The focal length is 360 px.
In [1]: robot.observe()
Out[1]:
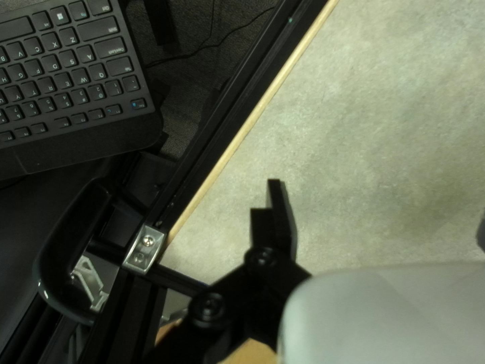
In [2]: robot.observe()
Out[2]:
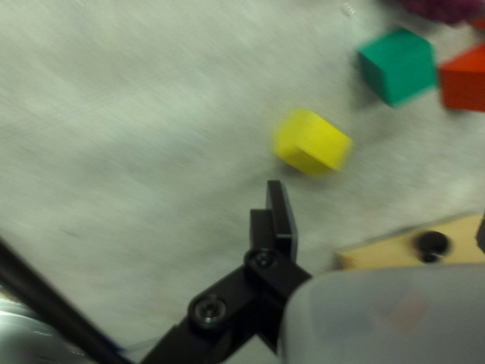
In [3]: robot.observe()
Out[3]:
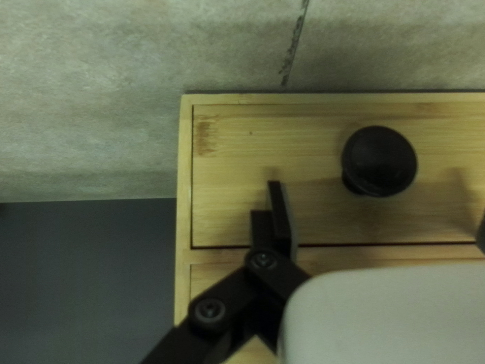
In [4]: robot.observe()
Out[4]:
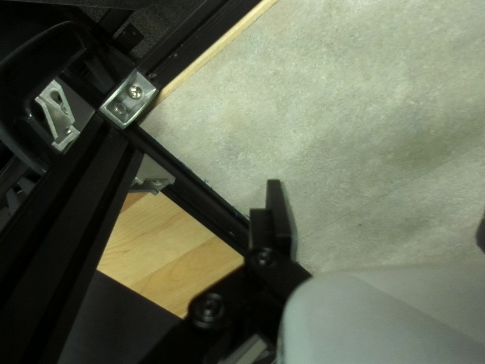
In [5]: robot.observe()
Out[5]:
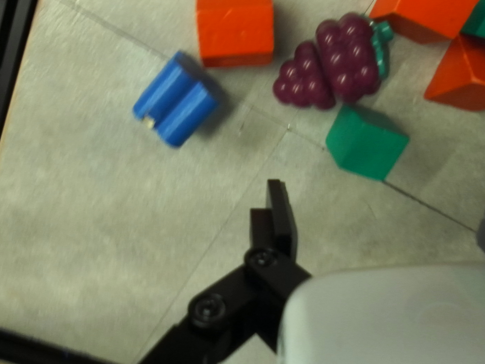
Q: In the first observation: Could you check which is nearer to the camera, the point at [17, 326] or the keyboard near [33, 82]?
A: The keyboard near [33, 82].
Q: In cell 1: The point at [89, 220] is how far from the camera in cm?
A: Approx. 34.7 cm.
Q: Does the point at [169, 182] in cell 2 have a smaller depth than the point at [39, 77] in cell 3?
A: Nope.
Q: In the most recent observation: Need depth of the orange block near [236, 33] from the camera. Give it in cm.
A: Approx. 18.8 cm.
